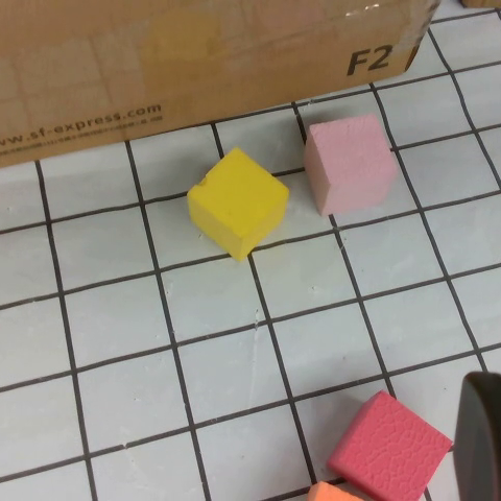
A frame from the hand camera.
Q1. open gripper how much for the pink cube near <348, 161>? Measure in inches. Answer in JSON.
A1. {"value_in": 1.8}

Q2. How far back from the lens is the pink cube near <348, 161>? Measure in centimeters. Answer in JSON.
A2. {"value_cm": 31.2}

